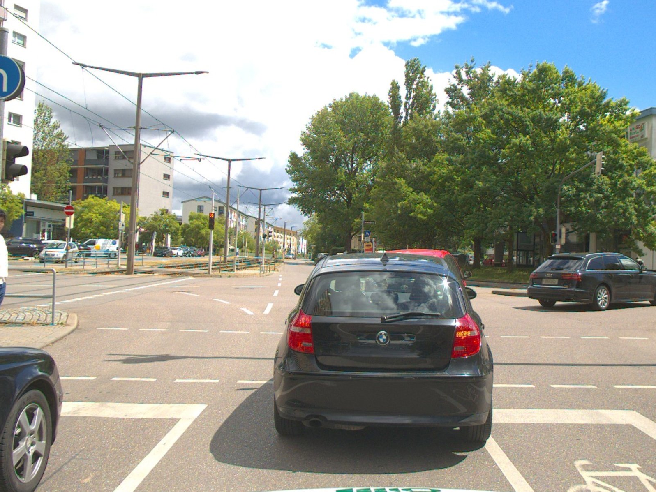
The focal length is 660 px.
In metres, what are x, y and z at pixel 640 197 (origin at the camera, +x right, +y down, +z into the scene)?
(17.45, -2.58, 36.37)

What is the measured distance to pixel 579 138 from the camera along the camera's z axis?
35727mm

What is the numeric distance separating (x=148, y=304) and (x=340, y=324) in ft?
42.0

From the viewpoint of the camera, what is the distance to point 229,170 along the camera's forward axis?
63.2 metres

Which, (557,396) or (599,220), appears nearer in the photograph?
(557,396)

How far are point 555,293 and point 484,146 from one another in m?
24.1

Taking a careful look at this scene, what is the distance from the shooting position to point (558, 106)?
4208 cm

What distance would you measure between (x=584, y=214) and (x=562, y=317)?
22593 millimetres

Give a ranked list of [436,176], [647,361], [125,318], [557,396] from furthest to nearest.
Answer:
[436,176]
[125,318]
[647,361]
[557,396]

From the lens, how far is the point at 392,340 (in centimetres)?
462

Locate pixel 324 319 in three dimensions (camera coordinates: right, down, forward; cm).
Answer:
(-3, 50, 476)

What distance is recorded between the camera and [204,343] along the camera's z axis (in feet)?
33.4

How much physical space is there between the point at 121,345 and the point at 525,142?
97.3ft

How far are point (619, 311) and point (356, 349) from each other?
45.5 feet

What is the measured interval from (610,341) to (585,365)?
2576 mm

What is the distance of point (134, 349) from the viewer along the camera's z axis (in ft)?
31.0

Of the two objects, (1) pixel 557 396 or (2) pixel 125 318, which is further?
(2) pixel 125 318

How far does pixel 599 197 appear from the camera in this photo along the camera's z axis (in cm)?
3383

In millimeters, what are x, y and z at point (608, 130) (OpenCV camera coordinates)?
(14869, -5843, 34686)

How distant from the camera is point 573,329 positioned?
1253cm

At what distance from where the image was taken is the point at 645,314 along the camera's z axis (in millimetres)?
15603

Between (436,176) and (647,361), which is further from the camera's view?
(436,176)

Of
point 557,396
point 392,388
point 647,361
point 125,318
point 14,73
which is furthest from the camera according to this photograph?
point 125,318
